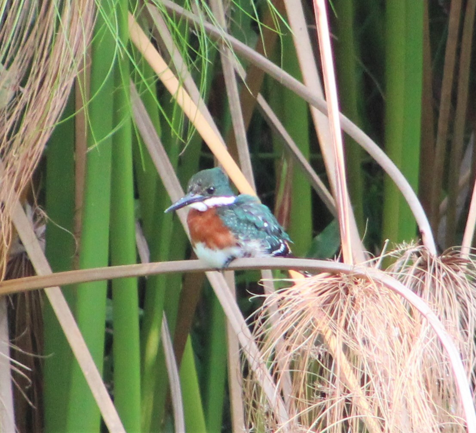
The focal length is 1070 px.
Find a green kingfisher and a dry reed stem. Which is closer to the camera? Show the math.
Green kingfisher: at (229, 222), depth ≈ 119.2 cm
Dry reed stem: at (187, 105), depth ≈ 102.1 cm
Compare the depths: 102.1 < 119.2
Closer to the camera: dry reed stem
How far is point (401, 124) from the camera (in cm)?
112.1
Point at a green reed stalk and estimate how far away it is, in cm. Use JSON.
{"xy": [94, 222], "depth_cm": 96.5}
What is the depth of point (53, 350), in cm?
107.2
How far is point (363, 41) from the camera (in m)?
1.51
